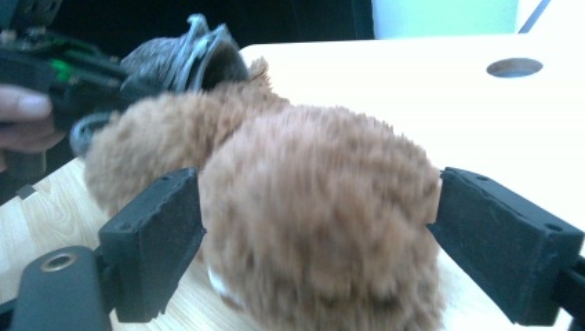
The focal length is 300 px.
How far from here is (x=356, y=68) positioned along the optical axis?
1.450 ft

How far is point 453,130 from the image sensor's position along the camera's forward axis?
0.28m

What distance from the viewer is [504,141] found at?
0.25 m

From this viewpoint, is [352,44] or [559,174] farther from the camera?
[352,44]

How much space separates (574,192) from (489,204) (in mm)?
176

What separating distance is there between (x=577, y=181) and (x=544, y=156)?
0.03 meters

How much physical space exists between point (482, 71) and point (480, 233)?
1.068ft

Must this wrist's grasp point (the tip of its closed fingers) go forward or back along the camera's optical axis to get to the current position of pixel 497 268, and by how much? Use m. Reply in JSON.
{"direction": "back", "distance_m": 0.036}

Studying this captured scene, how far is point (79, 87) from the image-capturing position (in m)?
0.21

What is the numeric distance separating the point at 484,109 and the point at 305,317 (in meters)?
0.27

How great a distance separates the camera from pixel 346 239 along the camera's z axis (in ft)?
0.36

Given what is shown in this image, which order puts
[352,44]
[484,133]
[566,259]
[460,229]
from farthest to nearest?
[352,44] → [484,133] → [460,229] → [566,259]

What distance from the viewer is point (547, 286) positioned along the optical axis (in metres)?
0.07

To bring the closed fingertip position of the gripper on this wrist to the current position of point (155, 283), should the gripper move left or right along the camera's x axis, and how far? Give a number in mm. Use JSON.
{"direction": "left", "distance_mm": 41}

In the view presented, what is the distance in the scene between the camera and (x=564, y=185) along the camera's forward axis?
201 millimetres

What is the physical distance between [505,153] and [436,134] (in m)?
0.06

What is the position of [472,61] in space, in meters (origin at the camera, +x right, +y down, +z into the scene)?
(0.216, -0.124, 0.356)

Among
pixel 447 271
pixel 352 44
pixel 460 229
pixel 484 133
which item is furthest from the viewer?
pixel 352 44

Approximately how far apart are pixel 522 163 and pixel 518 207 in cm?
19.2

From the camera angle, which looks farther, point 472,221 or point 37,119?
point 37,119

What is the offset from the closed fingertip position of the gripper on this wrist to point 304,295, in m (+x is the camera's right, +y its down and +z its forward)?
(-0.004, 0.045, 0.006)

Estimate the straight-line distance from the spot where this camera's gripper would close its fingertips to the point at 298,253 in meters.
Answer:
0.03

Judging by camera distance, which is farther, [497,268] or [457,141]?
[457,141]

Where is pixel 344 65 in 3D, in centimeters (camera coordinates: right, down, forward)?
(8.1, -15.5, 46.5)

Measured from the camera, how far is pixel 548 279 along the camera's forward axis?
0.07 meters

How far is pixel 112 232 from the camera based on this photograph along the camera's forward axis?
62 millimetres

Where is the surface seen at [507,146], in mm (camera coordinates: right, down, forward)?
(175, -15, 242)
